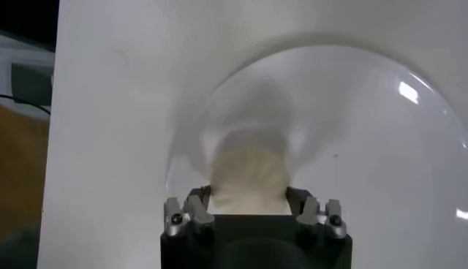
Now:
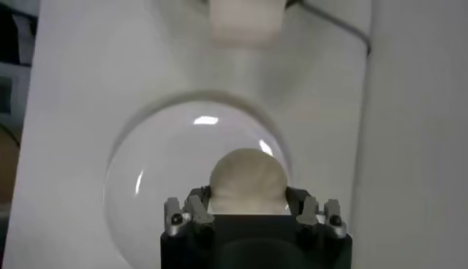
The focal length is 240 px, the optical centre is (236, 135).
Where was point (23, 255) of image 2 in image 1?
out of view
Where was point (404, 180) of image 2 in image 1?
out of view
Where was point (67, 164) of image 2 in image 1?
[114, 168]
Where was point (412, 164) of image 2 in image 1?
out of view
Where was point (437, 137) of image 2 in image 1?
out of view
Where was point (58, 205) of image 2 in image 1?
[104, 229]
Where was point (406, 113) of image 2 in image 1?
out of view
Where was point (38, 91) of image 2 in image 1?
[72, 62]
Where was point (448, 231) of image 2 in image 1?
out of view
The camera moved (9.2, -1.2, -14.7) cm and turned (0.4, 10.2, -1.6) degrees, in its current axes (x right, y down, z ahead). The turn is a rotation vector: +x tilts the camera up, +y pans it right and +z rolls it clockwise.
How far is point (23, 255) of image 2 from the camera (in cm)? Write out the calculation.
In image 1: out of view, so can't triangulate
Estimated depth ≈ 35.9 cm
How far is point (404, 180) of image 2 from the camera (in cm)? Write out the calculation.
In image 1: out of view, so can't triangulate
Estimated depth ≈ 42.0 cm
